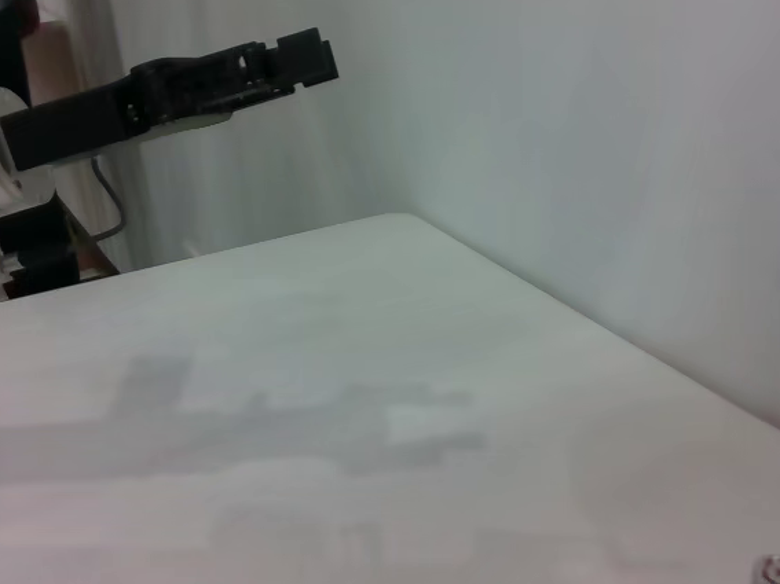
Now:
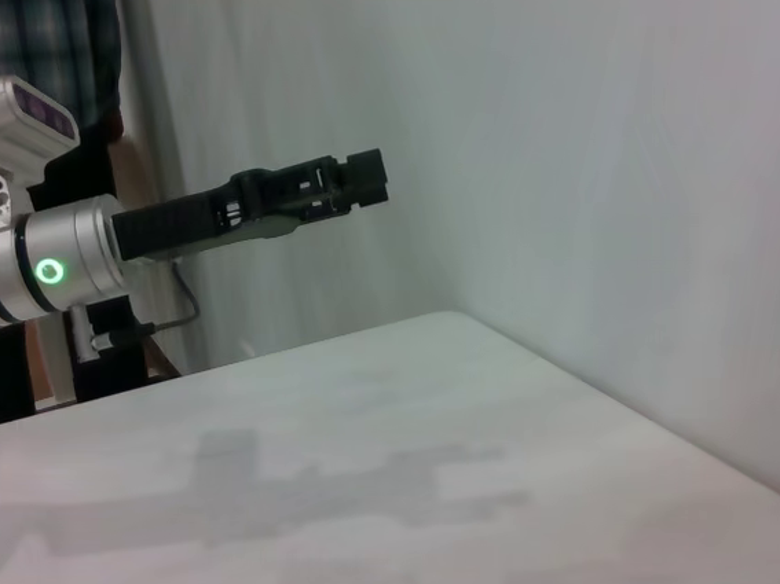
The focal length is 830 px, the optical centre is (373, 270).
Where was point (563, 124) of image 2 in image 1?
[520, 6]
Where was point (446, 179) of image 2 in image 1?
[396, 67]
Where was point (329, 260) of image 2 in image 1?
[274, 155]
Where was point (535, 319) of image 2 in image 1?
[484, 215]
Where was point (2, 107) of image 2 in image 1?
out of view
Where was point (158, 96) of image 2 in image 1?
out of view
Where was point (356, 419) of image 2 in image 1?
[300, 314]
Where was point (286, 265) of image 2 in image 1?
[230, 161]
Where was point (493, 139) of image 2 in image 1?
[446, 23]
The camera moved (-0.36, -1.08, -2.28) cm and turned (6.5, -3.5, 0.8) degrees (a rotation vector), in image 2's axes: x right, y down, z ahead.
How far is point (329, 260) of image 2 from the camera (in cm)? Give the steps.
In image 1: (274, 155)
Lens distortion: small
Corrected for the turn = (274, 155) rotated by (-6.5, 3.5, -0.8) degrees = (325, 251)
Shift in y = 251 - 260 = -9 px, too small to triangulate
Depth ≈ 111.1 cm
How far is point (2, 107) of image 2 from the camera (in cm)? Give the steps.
In image 1: out of view, so can't triangulate
Depth ≈ 41.4 cm
